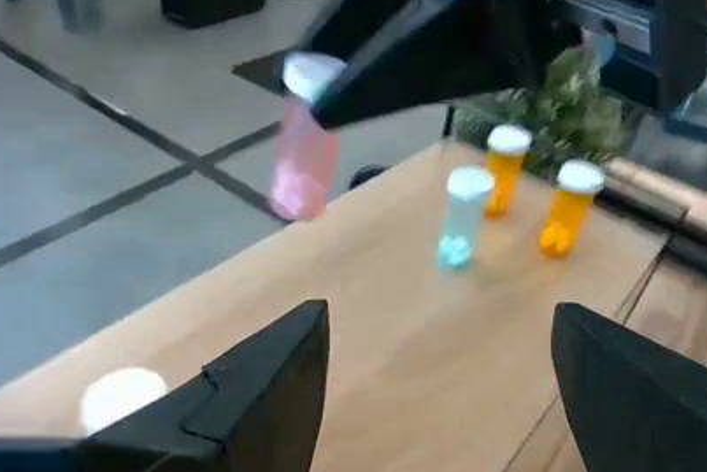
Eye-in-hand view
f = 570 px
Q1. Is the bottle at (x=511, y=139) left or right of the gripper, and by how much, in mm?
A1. right: 64 mm

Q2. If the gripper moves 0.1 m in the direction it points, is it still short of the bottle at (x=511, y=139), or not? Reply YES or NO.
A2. YES

